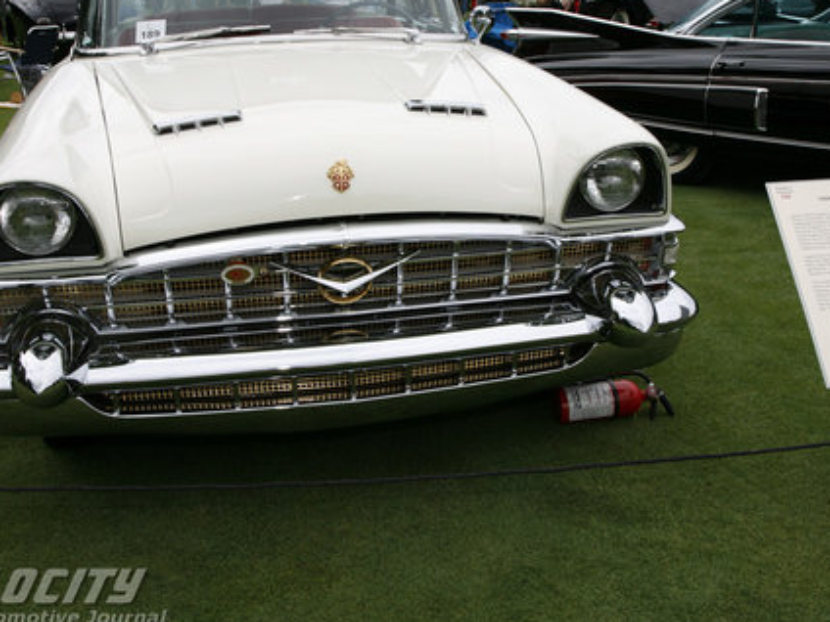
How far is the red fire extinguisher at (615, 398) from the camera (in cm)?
299.6
